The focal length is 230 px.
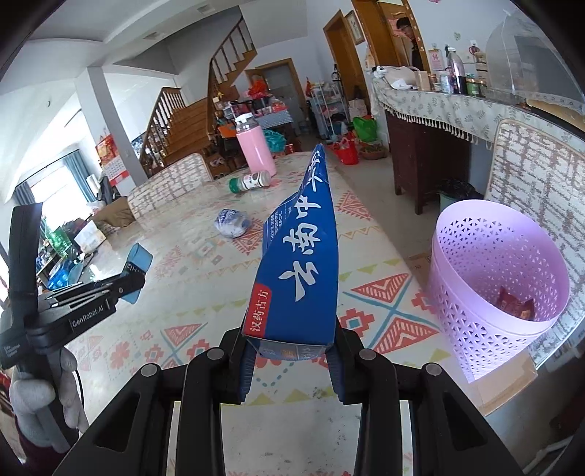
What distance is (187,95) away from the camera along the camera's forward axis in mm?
3956

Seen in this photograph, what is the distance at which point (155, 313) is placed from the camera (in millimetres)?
298

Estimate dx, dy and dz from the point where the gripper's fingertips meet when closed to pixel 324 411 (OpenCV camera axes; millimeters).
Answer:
(27, 88, 13)

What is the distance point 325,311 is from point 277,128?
3.091 meters

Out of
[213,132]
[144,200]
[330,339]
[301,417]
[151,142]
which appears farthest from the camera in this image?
[151,142]

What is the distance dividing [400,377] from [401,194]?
1950mm

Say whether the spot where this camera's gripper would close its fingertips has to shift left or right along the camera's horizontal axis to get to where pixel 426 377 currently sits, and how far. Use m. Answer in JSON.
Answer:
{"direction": "right", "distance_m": 0.047}

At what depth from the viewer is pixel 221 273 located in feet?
1.057

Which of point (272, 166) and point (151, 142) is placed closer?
point (272, 166)

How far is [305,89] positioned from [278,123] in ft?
7.720

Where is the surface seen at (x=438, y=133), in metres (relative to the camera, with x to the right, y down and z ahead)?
(0.952, -0.759, 1.042)

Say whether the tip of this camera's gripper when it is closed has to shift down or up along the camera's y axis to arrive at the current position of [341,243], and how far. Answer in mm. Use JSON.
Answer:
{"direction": "up", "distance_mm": 49}

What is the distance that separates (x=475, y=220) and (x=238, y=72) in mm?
5246

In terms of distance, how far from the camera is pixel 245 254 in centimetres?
34.1

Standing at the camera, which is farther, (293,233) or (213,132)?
(213,132)

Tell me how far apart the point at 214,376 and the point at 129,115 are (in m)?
6.147

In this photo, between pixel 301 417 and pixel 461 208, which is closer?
pixel 301 417

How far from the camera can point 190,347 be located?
0.231 meters

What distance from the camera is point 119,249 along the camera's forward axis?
2.009 ft

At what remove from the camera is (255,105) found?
9.081ft

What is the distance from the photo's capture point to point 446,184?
115.3 centimetres

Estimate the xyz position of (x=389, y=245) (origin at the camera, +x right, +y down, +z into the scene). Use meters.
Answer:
(0.127, -0.009, 0.263)

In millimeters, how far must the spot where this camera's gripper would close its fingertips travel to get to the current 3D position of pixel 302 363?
83

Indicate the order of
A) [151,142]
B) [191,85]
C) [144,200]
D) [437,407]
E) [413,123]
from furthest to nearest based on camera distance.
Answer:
1. [191,85]
2. [151,142]
3. [413,123]
4. [144,200]
5. [437,407]

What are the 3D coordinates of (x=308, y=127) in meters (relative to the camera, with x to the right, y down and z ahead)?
(0.434, -2.680, 4.262)

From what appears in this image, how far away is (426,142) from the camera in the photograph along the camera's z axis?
43.11 inches

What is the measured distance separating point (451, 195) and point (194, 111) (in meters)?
4.412
